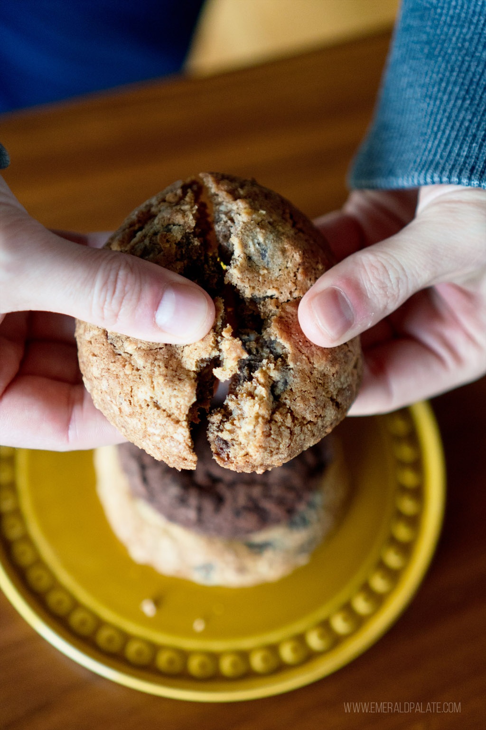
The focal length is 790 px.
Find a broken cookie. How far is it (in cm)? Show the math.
Location: (238, 340)
Opposite edges: (224, 175), (227, 466)
Span in the image = sqrt((227 - 224)^2 + (466 - 175)^2) = 291 px
Actual span: about 8.0 cm
Distance = focal length * actual span / span in the image = 790 * 8.0 / 291 = 21.7 cm
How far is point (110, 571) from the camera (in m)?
0.30
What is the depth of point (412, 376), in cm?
30.8
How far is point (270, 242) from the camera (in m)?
0.22
